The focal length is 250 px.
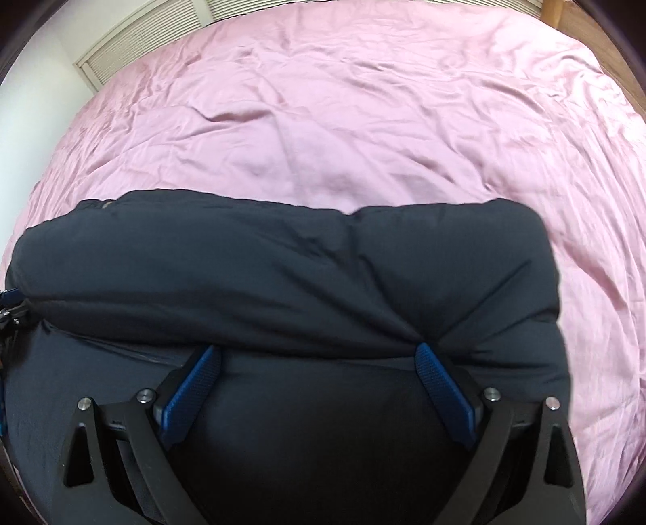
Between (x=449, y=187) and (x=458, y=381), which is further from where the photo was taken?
(x=449, y=187)

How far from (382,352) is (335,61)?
359 millimetres

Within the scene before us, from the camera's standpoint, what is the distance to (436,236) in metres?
0.106

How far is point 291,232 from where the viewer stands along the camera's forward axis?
4.21 inches

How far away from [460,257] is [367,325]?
53mm

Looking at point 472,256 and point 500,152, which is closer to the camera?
point 472,256

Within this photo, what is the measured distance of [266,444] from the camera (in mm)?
87

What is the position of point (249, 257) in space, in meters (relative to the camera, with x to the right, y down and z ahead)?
(-0.030, -0.006, 0.103)

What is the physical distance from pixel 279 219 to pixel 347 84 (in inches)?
9.07

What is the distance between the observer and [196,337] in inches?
4.10

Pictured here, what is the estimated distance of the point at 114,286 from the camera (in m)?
0.096

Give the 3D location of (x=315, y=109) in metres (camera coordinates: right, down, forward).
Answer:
(-0.005, -0.162, 0.211)

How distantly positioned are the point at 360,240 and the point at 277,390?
0.076 meters

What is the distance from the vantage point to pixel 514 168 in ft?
0.513

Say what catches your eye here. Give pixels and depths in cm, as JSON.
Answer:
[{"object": "pink sheet", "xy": [363, 101], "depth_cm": 20.4}, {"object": "jacket", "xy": [283, 275], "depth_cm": 10.3}]

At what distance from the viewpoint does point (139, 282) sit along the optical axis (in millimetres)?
97

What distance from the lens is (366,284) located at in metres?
0.106

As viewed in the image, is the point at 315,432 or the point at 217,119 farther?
the point at 217,119
